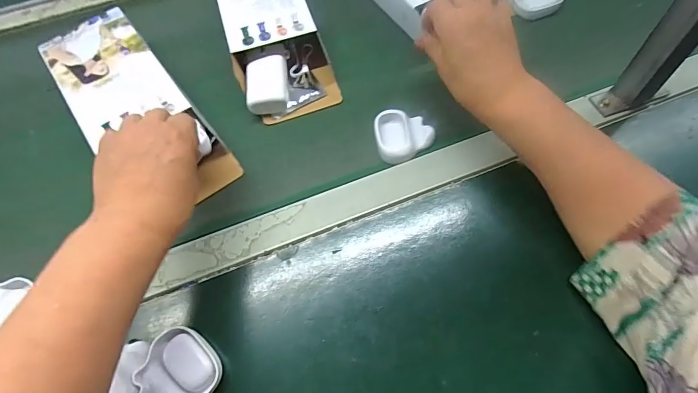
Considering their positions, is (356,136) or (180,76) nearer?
(356,136)

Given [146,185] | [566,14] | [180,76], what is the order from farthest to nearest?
1. [566,14]
2. [180,76]
3. [146,185]

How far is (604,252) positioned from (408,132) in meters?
0.209

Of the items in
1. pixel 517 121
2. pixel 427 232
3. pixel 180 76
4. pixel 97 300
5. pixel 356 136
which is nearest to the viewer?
pixel 97 300

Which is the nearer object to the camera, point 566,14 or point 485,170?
point 485,170

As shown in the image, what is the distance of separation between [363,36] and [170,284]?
0.360 metres

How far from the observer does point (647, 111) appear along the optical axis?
0.390 meters

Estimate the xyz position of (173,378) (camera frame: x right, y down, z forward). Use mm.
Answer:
(-142, 149, 316)

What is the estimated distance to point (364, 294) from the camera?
1.113 feet

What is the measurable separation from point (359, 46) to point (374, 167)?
18.3 centimetres

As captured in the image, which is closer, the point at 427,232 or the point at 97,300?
the point at 97,300

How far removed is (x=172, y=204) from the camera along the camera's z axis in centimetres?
28.4

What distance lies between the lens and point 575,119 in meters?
0.303

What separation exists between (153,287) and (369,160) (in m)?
0.236

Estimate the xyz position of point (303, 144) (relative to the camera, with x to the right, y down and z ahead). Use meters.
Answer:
(-0.048, -0.055, 0.417)

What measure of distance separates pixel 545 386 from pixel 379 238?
7.21 inches

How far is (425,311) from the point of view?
0.328m

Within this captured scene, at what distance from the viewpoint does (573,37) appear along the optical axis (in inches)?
23.50

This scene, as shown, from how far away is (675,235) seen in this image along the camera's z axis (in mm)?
254

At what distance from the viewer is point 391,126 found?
0.404 m

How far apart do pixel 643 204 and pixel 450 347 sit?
0.183m

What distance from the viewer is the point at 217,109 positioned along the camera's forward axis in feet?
1.459

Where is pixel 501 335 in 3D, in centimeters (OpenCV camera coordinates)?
(13.0, 11.8, 31.5)
